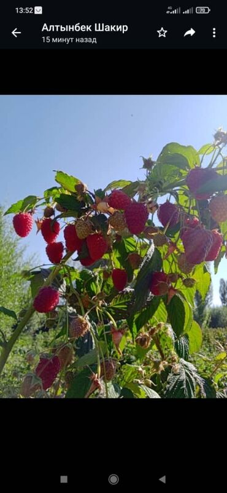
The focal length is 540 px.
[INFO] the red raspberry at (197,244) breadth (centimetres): 2
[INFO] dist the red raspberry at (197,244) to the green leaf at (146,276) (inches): 2
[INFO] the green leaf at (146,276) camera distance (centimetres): 44
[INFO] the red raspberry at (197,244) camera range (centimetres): 41
